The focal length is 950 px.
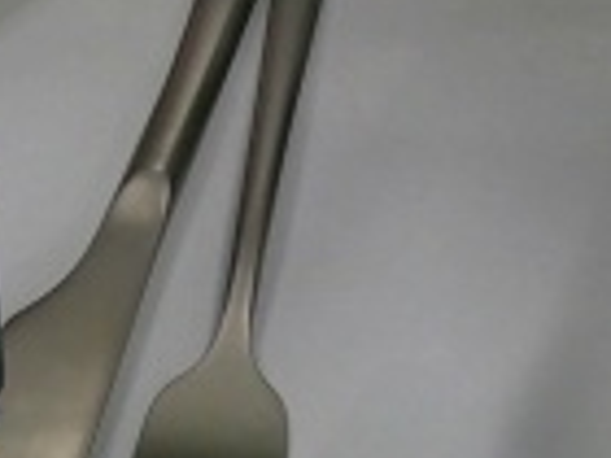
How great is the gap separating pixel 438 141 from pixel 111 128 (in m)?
0.067

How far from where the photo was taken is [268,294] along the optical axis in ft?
0.569

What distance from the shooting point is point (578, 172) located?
194 millimetres

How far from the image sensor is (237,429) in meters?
0.156

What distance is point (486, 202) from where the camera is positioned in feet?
0.618

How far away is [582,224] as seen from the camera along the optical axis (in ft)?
0.611

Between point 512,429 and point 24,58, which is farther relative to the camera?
point 24,58

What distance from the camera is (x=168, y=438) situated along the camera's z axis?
0.505 ft

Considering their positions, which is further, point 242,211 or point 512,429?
point 242,211

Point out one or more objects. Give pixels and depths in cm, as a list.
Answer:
- knife (102, 320): 16.6 cm
- fork (233, 386): 16.1 cm

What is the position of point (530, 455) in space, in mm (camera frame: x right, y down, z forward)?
(37, 37, 158)

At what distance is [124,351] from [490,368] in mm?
63

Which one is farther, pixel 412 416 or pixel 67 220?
pixel 67 220

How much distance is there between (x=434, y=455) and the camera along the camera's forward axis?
0.515ft

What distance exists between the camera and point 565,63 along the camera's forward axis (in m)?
0.214

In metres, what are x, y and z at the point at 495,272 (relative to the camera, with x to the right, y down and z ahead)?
(0.036, 0.008, 0.179)

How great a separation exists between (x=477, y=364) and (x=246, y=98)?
75 mm

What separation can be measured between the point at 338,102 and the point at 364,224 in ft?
0.107
